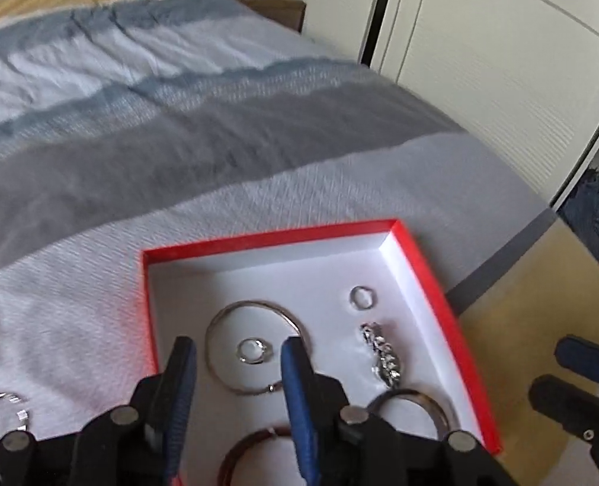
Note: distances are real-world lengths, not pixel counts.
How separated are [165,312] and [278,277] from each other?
0.293 feet

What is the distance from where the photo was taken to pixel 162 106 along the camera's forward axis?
1.301 ft

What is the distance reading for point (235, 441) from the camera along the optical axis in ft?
0.634

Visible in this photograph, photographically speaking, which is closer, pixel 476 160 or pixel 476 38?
pixel 476 160

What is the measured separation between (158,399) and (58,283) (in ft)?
0.652

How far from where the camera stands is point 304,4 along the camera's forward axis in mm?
1461

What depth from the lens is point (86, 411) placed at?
17.7 centimetres

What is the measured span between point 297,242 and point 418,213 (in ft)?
0.502

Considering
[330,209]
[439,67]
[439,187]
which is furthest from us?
[439,67]

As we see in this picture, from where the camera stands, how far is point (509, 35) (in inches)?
33.65

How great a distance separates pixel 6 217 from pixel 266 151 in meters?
0.266

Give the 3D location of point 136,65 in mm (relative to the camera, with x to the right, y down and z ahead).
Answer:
(-241, -280, 474)

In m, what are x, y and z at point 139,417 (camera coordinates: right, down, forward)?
(-0.037, 0.043, 0.075)

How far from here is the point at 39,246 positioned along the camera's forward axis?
237mm

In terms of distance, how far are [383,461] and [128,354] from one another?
19.5 cm

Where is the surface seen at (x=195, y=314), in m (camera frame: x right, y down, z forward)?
(-0.071, 0.049, 0.239)

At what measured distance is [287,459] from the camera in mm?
195

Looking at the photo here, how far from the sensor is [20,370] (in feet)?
0.580

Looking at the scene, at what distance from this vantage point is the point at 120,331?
21.6cm

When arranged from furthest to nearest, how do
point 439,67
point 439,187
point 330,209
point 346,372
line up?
point 439,67 > point 439,187 > point 330,209 > point 346,372

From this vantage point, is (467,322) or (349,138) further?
(349,138)

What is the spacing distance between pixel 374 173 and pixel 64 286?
1.038 ft

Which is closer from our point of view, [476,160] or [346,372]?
[346,372]
